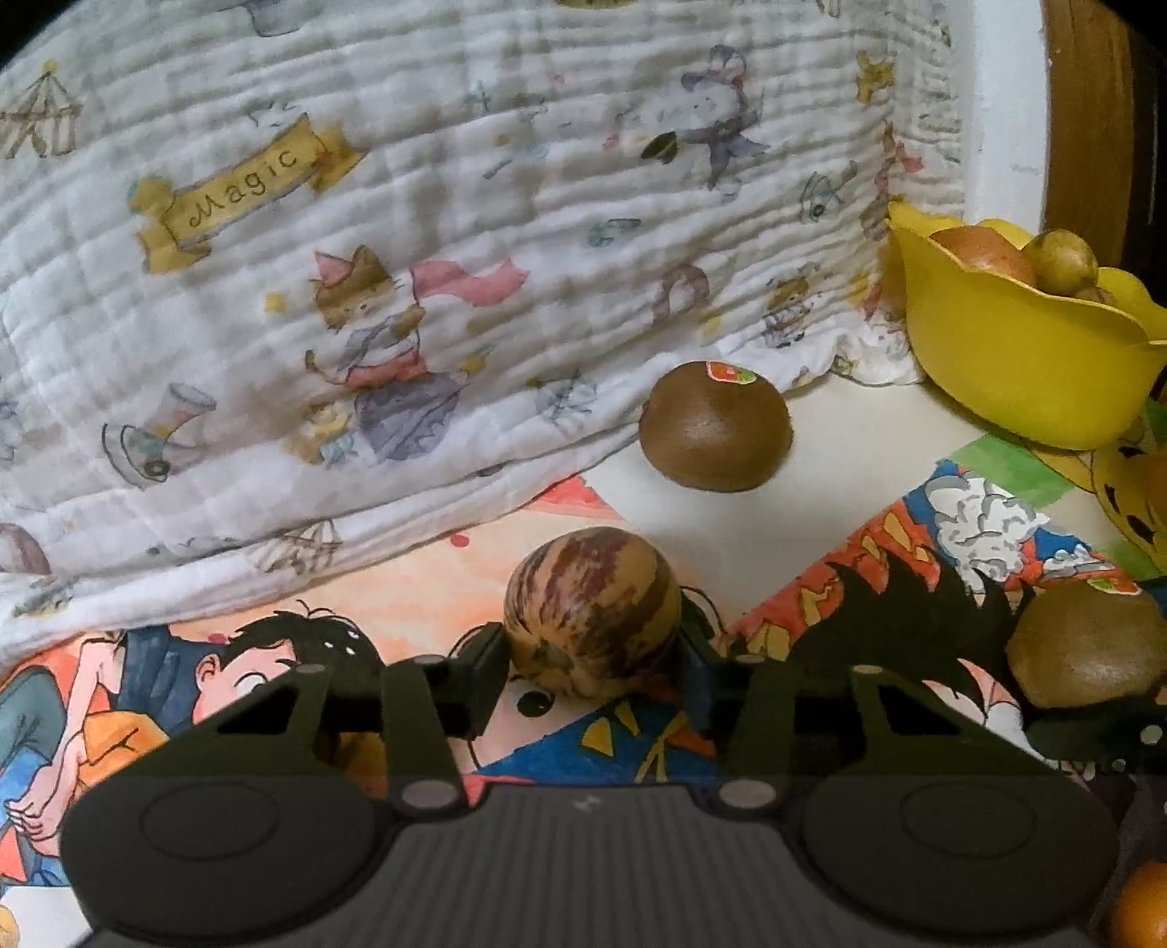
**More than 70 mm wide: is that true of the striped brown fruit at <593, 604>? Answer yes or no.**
No.

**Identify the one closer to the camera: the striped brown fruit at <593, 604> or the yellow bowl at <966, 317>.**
Of the striped brown fruit at <593, 604> and the yellow bowl at <966, 317>, nearest the camera position is the striped brown fruit.

